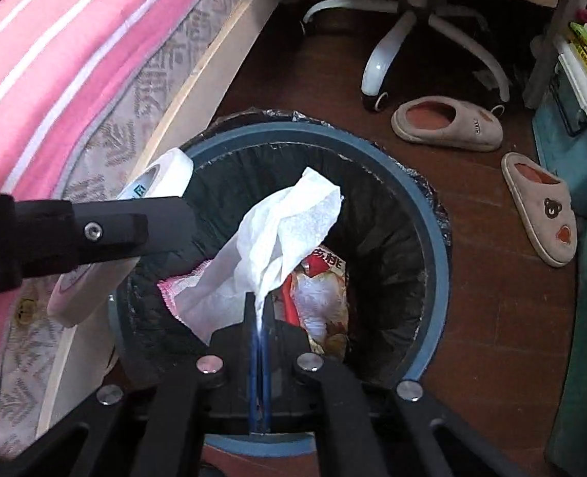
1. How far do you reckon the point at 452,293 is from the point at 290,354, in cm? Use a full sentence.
Between the point at 452,293 and the point at 290,354, the distance is 47.7 centimetres.
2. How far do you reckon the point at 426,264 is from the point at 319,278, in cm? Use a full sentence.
Between the point at 426,264 and the point at 319,278, the distance is 13.0 centimetres.
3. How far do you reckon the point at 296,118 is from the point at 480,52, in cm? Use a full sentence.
Between the point at 296,118 and the point at 480,52, the distance is 58.5 centimetres.
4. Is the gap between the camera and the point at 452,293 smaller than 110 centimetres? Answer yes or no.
Yes.
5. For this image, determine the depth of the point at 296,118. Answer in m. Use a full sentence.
The point at 296,118 lies at roughly 0.272 metres from the camera.
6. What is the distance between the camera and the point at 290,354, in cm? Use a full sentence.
The z-distance from the camera to the point at 290,354 is 8.8 centimetres.
